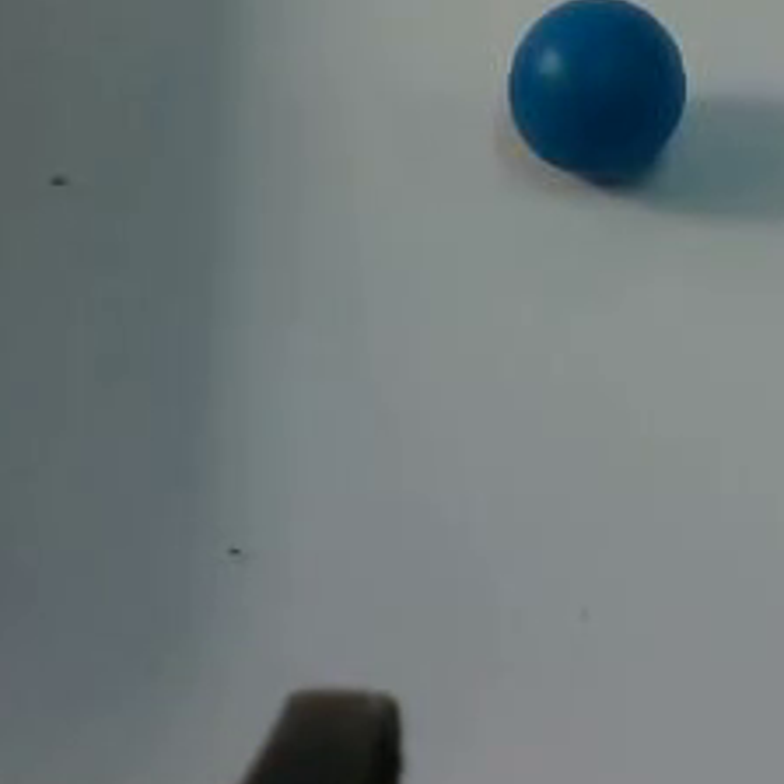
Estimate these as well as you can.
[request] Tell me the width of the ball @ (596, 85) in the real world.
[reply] Around 41 mm
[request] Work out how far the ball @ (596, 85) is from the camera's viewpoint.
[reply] Around 493 mm
